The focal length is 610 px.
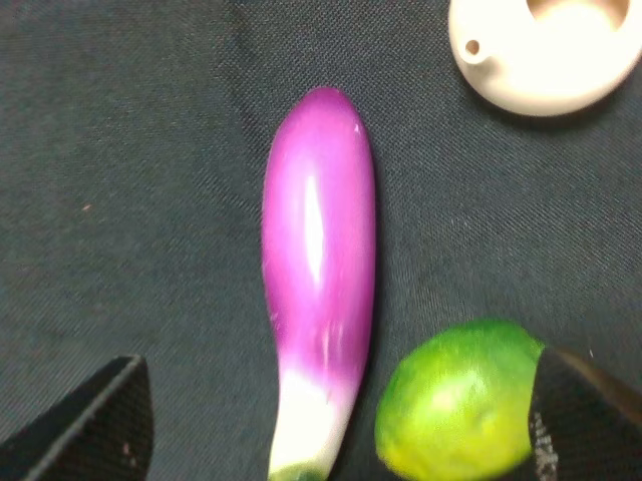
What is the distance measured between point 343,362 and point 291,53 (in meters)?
0.15

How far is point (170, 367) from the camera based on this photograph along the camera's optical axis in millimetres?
283

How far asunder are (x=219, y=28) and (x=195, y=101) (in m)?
0.04

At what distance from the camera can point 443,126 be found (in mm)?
303

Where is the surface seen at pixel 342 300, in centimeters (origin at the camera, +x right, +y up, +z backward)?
(0.9, -2.7, -25.7)

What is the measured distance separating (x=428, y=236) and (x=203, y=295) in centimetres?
11.2

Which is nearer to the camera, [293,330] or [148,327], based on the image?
[293,330]

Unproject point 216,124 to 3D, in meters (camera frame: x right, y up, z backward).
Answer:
(-0.050, 0.054, -0.291)

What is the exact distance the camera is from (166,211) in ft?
0.94

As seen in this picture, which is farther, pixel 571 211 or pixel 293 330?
pixel 571 211

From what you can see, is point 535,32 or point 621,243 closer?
point 535,32

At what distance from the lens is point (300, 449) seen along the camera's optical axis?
0.866 feet

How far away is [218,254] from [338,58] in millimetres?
112

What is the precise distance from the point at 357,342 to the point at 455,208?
0.284ft

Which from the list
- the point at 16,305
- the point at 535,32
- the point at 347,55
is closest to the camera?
the point at 535,32

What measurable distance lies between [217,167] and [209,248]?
0.04m

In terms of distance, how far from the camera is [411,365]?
0.854 ft

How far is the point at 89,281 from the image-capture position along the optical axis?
0.922 feet

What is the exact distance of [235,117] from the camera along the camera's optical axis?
29.2 centimetres

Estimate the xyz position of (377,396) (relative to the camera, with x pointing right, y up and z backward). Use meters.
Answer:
(0.027, -0.076, -0.293)

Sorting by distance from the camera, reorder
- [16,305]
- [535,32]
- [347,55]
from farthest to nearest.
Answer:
[347,55] > [16,305] > [535,32]

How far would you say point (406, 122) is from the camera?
0.30 metres

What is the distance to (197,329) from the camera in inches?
11.22
